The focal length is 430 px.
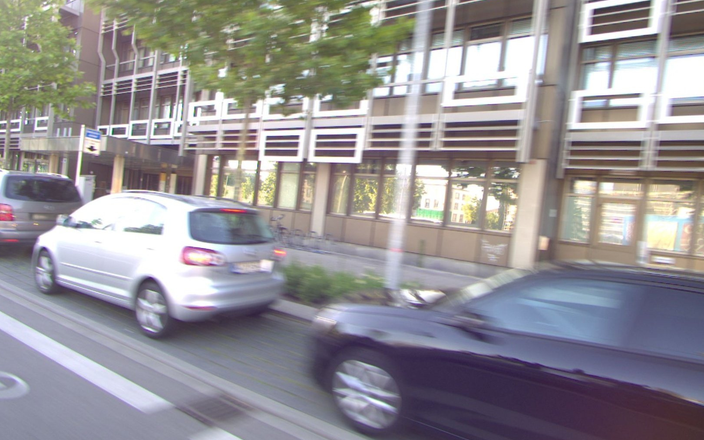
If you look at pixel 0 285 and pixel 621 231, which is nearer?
pixel 0 285

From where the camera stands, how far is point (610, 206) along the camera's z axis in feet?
42.7

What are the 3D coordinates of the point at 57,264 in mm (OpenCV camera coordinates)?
(-4075, 591, 5984)

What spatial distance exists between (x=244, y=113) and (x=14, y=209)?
4.63 metres

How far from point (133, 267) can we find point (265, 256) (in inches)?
58.6

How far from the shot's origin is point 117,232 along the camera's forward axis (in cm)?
537

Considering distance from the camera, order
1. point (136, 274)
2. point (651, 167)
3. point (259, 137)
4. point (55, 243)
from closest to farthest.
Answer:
point (136, 274)
point (55, 243)
point (651, 167)
point (259, 137)

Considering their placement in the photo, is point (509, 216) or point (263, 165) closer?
point (509, 216)

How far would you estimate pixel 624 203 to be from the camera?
12806 mm

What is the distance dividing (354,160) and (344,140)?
97cm

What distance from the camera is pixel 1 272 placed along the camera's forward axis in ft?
24.4

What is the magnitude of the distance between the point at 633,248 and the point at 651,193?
167 centimetres

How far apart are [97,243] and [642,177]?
45.5 ft

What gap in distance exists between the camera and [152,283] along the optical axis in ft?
17.1

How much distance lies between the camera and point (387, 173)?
636 inches

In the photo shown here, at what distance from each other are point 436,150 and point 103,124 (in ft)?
89.2

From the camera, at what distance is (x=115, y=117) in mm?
30992

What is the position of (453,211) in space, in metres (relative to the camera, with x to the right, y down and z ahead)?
(3.14, -0.24, 13.28)

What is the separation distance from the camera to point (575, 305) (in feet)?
12.4

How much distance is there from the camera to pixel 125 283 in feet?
16.7

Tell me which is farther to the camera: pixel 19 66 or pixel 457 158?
pixel 19 66

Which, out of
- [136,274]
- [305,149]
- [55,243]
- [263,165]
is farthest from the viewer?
[263,165]

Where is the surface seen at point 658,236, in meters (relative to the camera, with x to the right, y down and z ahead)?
(8.90, 0.46, 12.29)
